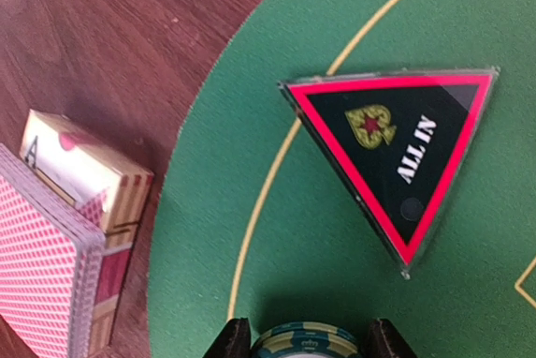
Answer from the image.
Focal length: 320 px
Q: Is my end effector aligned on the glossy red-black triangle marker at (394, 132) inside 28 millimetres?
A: no
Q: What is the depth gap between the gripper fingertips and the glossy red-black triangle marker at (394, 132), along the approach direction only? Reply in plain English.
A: Measured along the approach axis, the fingertips are short of the glossy red-black triangle marker at (394, 132) by 18 millimetres.
